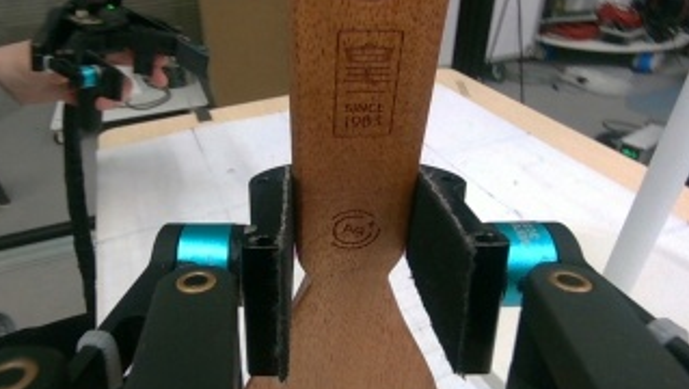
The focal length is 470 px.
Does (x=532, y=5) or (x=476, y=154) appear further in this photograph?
(x=532, y=5)

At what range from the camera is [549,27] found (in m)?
2.735

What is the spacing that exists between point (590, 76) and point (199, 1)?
6.565ft

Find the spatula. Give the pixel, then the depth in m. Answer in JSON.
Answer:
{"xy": [363, 197], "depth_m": 0.093}

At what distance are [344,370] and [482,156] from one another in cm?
47.5

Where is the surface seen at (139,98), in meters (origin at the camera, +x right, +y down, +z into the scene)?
(-0.944, -0.442, 2.075)

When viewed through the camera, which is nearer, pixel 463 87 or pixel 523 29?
pixel 463 87

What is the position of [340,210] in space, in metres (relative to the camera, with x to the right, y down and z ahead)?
(-0.001, 0.003, 0.094)

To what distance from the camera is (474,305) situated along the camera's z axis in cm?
7.5

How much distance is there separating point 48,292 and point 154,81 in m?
1.013

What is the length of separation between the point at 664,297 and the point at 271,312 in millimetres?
367

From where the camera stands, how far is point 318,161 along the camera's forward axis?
3.49 inches

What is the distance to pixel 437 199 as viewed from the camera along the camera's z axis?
0.086m

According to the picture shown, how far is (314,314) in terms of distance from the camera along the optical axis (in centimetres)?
10.4

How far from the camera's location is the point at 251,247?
71mm

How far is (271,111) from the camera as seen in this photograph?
27.32 inches

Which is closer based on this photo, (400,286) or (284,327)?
(284,327)

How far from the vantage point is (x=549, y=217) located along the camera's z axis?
0.451 meters
